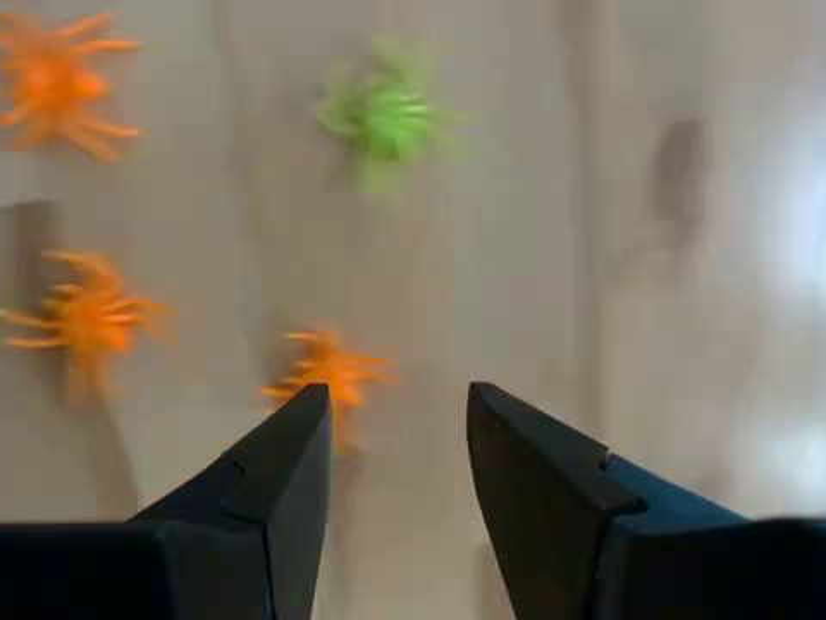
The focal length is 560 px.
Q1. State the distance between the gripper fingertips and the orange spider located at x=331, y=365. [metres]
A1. Around 0.038 metres to the orange spider located at x=331, y=365.

